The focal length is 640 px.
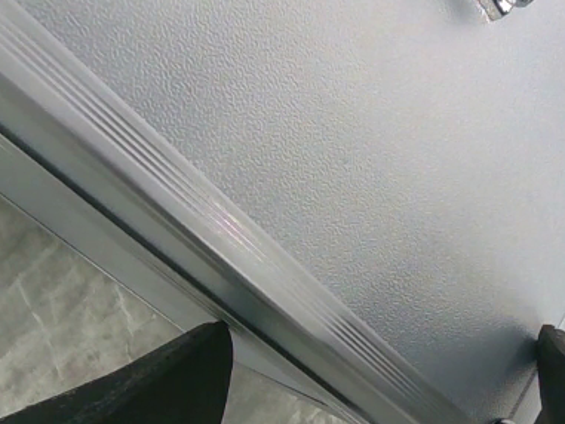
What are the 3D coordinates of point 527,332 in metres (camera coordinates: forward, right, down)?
(0.136, 0.055, 0.027)

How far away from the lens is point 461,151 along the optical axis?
125 mm

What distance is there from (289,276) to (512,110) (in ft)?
0.206

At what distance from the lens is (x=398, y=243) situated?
11.8 cm

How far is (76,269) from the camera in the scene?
25.0 centimetres

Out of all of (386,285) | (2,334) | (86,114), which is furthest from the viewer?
(2,334)

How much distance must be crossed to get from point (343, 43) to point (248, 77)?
19 millimetres

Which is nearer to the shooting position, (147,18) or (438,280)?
(147,18)

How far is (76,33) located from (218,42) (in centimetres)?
2.0

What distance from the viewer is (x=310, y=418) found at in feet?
0.984

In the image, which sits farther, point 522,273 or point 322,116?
point 522,273

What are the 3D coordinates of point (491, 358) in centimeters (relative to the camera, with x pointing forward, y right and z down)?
(13.1, 4.5, 3.1)

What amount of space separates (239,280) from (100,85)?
0.113 ft

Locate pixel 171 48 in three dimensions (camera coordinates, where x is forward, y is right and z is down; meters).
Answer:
(0.096, -0.015, -0.023)

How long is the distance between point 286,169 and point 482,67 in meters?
0.050

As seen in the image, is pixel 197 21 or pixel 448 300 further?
pixel 448 300

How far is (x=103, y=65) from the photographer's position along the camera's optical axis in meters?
0.092

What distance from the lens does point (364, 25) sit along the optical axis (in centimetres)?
11.2

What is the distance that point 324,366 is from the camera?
0.120 m

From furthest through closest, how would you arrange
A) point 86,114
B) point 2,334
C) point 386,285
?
1. point 2,334
2. point 386,285
3. point 86,114

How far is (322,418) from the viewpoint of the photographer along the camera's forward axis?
0.994 feet

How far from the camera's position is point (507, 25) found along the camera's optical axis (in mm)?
130

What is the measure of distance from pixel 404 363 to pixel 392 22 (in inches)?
2.48
